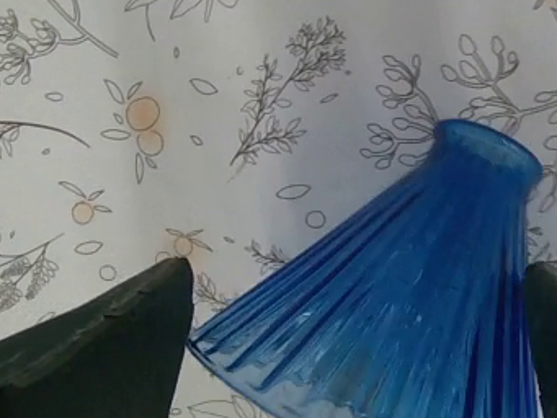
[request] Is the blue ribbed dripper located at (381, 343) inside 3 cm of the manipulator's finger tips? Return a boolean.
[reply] true
